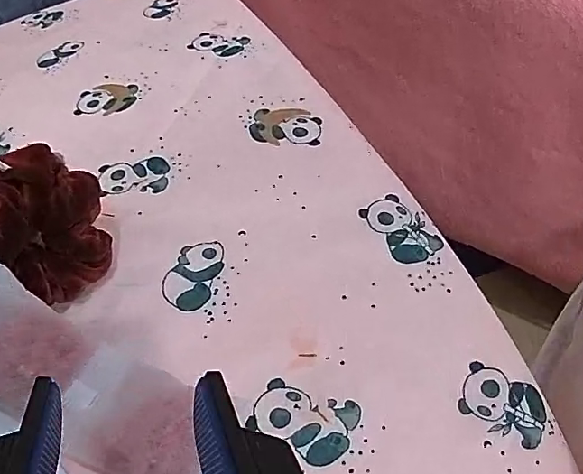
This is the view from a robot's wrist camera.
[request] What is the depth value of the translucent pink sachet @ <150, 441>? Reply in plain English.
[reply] 16.6 centimeters or so.
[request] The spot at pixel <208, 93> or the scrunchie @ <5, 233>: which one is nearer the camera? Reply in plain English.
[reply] The scrunchie @ <5, 233>, I think.
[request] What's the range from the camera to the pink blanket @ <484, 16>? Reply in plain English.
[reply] It's roughly 33.0 centimeters from the lens.
